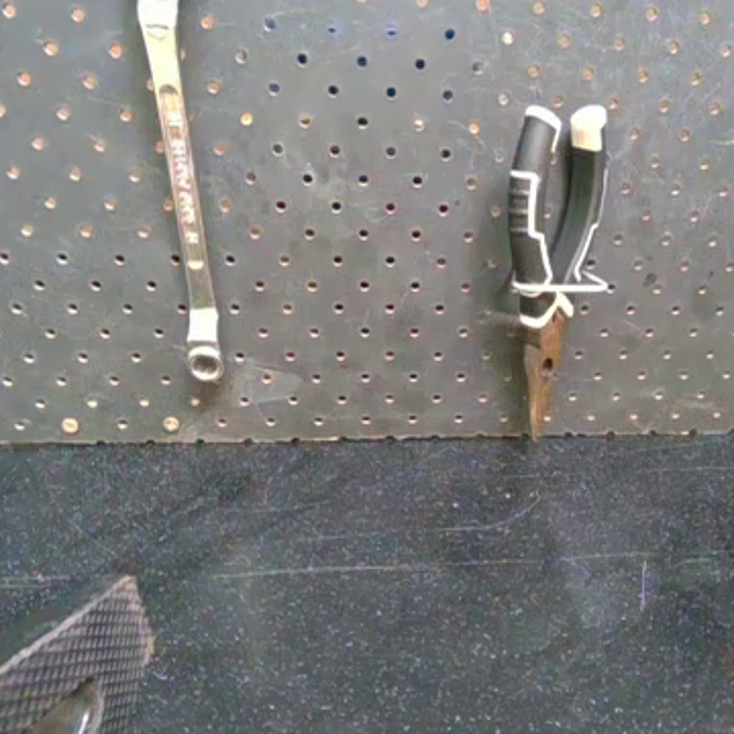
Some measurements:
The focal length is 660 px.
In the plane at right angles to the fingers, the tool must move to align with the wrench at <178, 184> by 0.137 m left and 0.016 m up.
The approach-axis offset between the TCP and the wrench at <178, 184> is 0.223 m.
